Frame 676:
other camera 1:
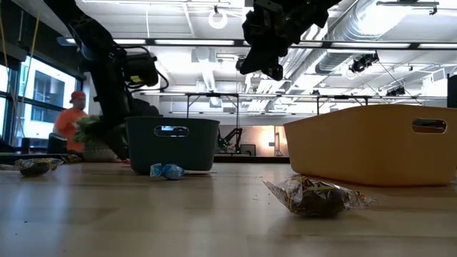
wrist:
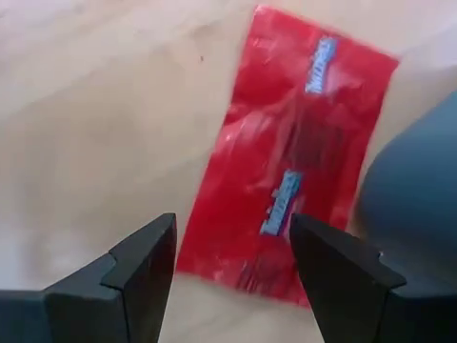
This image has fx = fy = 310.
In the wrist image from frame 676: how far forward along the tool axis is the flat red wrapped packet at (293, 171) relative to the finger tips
Approximately 2.4 cm.
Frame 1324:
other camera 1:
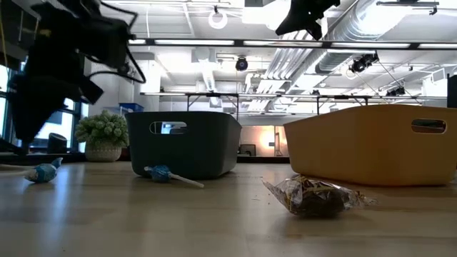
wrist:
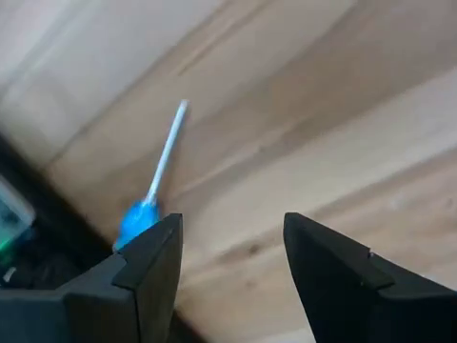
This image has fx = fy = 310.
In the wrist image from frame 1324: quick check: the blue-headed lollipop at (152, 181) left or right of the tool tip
For the blue-headed lollipop at (152, 181), it's left.
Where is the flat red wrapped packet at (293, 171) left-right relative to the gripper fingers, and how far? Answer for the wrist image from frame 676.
Should be 2.5 cm to the right.
